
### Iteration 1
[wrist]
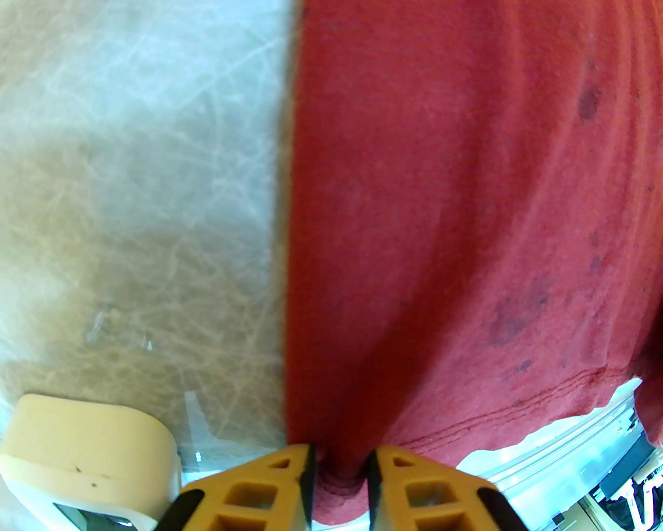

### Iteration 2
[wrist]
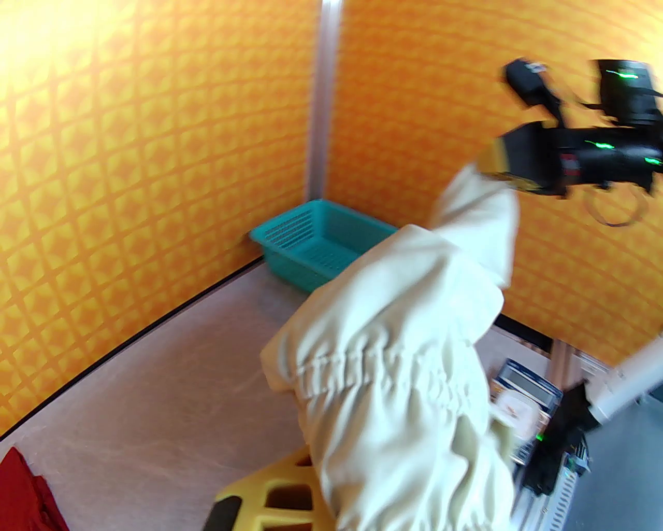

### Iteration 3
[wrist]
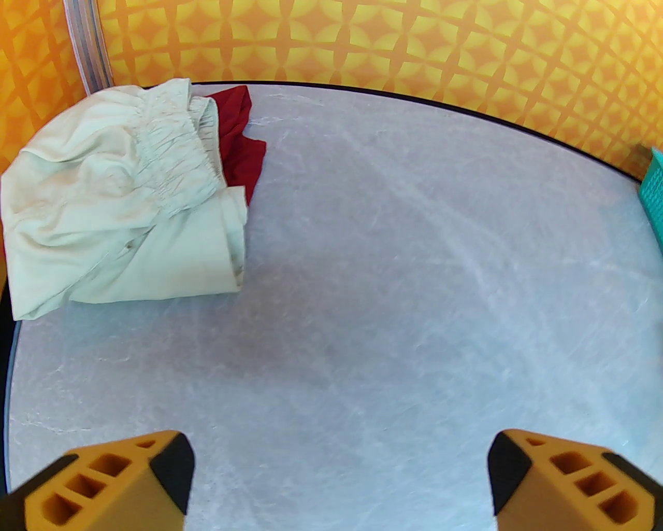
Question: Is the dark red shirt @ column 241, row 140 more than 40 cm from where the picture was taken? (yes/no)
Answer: no

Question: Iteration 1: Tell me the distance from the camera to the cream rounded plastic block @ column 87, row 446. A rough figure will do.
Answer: Roughly 5 cm from the viewpoint.

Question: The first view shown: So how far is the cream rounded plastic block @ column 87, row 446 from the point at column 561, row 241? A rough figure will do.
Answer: Roughly 13 cm in a straight line.

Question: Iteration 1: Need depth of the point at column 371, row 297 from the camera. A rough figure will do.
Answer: About 7 cm.

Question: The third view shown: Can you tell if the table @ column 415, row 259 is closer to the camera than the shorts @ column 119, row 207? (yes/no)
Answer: no

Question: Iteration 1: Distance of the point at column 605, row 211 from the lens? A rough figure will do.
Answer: The camera is 8 cm from the point at column 605, row 211.

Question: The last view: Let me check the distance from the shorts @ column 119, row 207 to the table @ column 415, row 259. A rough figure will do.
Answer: Roughly 25 cm.

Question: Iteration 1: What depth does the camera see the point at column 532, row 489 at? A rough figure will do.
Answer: I'd say 22 cm.

